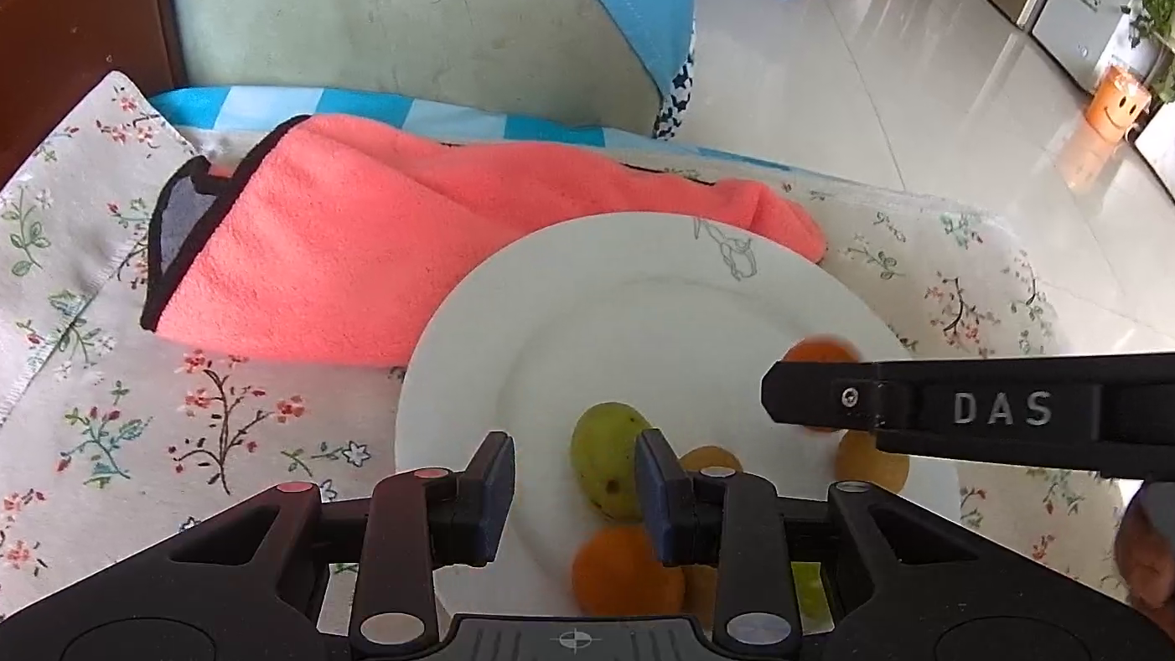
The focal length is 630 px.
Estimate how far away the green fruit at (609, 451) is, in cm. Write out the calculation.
Actual span ≈ 3.4 cm
Endpoints: (600, 513), (617, 402)
Apparent span = √((617 - 600)² + (513 - 402)²) = 112 px
Distance from the camera = focal length · actual span / apparent span = 630 · 3.4 / 112 = 19.1 cm
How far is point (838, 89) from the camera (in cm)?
120.3
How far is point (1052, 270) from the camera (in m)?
0.972
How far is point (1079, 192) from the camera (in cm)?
125.6
